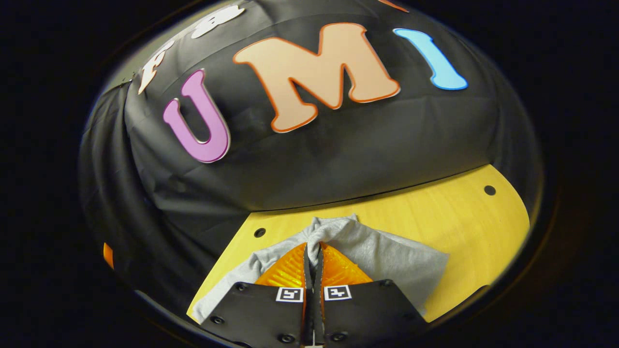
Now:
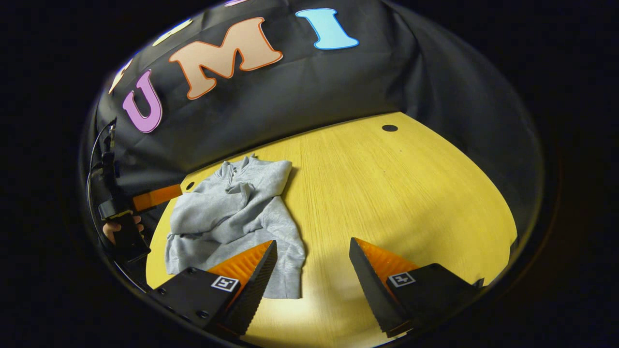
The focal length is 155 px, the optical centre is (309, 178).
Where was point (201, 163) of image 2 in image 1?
[274, 208]
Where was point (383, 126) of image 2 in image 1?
[484, 188]
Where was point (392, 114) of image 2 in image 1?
[486, 169]
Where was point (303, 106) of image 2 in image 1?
[419, 159]
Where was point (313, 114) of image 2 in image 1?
[425, 170]
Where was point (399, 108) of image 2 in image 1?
[490, 159]
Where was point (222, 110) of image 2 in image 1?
[318, 152]
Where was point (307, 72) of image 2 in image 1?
[425, 117]
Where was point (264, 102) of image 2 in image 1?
[377, 150]
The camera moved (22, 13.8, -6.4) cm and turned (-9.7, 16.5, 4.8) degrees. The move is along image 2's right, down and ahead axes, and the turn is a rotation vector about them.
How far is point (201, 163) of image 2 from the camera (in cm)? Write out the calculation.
In image 1: (274, 208)
Lens distortion: too large to triangulate
Depth by eye: about 59.9 cm
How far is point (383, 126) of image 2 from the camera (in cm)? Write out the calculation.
In image 1: (484, 188)
Lens distortion: too large to triangulate
Depth by eye: about 46.4 cm
